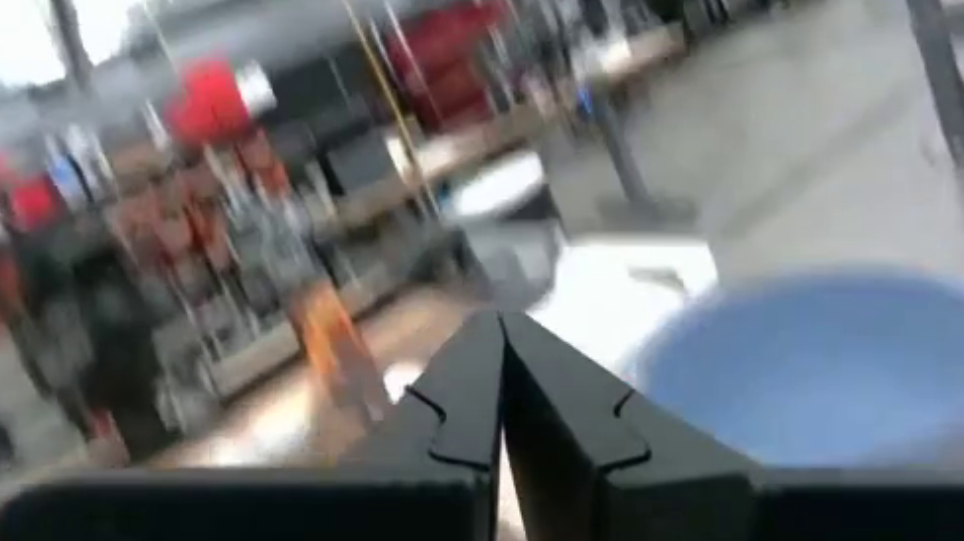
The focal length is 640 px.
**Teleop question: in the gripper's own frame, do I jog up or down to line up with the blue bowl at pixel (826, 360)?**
Down.

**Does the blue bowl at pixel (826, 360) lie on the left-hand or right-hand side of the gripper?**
Right.

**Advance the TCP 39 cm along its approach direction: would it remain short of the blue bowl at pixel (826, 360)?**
No.

